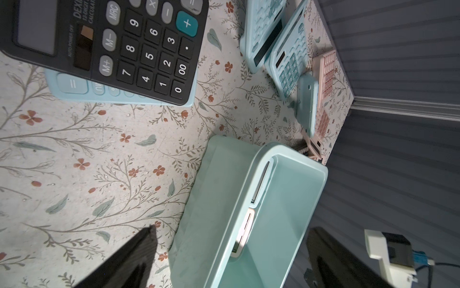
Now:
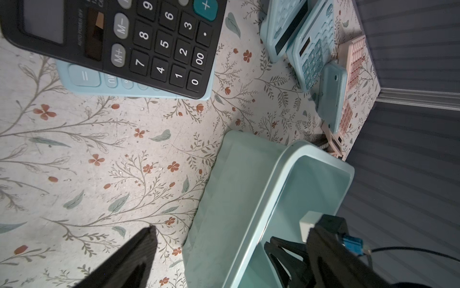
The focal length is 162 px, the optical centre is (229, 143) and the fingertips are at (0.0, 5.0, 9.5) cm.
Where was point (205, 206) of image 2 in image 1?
[191, 209]
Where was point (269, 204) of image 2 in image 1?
[246, 202]
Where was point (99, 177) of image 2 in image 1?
[84, 181]
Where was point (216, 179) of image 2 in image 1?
[201, 182]
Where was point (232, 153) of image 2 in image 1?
[215, 157]
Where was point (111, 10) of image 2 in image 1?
[100, 26]
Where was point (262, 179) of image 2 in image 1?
[241, 177]
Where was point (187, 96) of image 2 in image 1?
[172, 102]
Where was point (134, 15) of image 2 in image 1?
[122, 31]
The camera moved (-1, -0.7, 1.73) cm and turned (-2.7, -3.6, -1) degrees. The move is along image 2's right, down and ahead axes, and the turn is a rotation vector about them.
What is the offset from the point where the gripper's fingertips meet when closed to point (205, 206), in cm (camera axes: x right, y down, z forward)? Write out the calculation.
Same point in image 1: (191, 209)
Lens distortion: small
Corrected for the turn = (191, 209) rotated by (2.7, 3.6, 1) degrees = (201, 199)
Shift in y = 199 - 206 = -7 px, too small to triangulate
Depth by eye ≈ 26.7 cm
Right of the camera ≈ -4.0 cm
Down from the camera ≈ 9.7 cm
From the fingertips = (right, down, depth) - fingertips = (-4.0, 9.7, 26.7) - (0.0, 5.0, 9.5) = (-4.0, 4.7, 17.2) cm
Would the fingertips close on that exact spot? no
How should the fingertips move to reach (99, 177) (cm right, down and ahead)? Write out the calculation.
Same point in image 1: (84, 181)
Lens distortion: small
Corrected for the turn = (84, 181) rotated by (2.7, 3.6, 1) degrees = (102, 169)
Shift in y = 169 - 177 = -8 px, too small to triangulate
Depth by eye ≈ 19.9 cm
Right of the camera ≈ -16.1 cm
Down from the camera ≈ 3.9 cm
From the fingertips = (right, down, depth) - fingertips = (-16.1, 3.9, 19.9) - (0.0, 5.0, 9.5) = (-16.1, -1.1, 10.4) cm
Would the fingertips close on that exact spot? no
